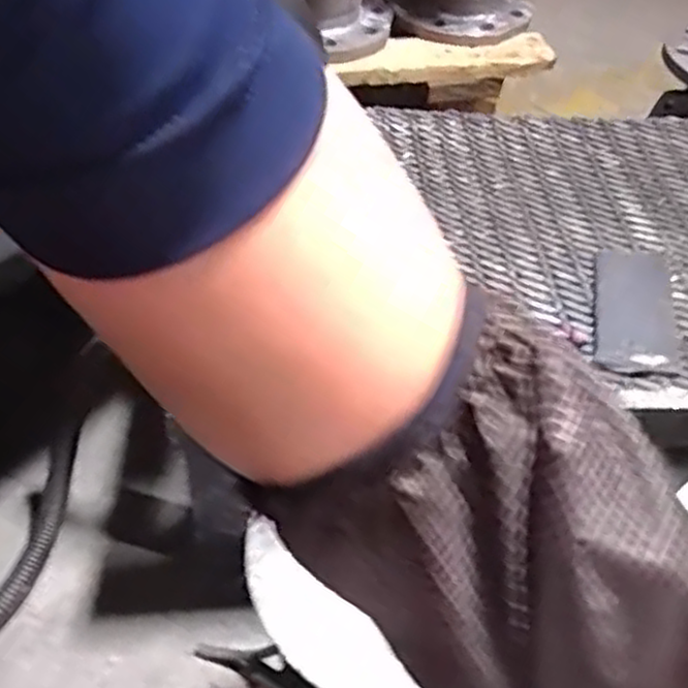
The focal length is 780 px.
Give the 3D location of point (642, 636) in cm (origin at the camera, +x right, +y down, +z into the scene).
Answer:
(8.0, 7.8, 21.2)

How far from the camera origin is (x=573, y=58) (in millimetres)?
1296

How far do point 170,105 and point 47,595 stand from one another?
23.42 inches

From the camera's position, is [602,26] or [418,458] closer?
[418,458]

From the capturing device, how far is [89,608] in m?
0.649

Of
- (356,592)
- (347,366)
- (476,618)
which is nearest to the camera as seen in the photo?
(347,366)

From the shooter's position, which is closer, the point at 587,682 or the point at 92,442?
the point at 587,682

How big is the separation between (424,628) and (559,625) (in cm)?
3.5

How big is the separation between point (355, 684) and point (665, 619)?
0.204 metres

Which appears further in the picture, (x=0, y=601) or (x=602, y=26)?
(x=602, y=26)

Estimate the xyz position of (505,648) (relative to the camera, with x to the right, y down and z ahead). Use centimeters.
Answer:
(4.3, 8.0, 21.1)

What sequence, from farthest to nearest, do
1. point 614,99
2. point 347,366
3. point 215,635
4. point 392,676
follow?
point 614,99 > point 215,635 > point 392,676 > point 347,366

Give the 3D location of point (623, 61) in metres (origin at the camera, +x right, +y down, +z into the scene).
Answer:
(0.485, -0.489, 1.302)

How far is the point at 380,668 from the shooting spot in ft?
1.254

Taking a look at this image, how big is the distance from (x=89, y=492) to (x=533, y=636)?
1.905ft

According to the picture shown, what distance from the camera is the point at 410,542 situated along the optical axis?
0.649 feet

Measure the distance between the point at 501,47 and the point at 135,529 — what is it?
67.1cm

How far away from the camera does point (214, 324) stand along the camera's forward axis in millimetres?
172

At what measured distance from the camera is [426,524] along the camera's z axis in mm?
196

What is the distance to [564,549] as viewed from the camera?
202 mm

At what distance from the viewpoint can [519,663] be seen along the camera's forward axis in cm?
21.2

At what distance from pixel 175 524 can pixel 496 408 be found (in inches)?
21.59

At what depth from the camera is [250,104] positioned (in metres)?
0.160
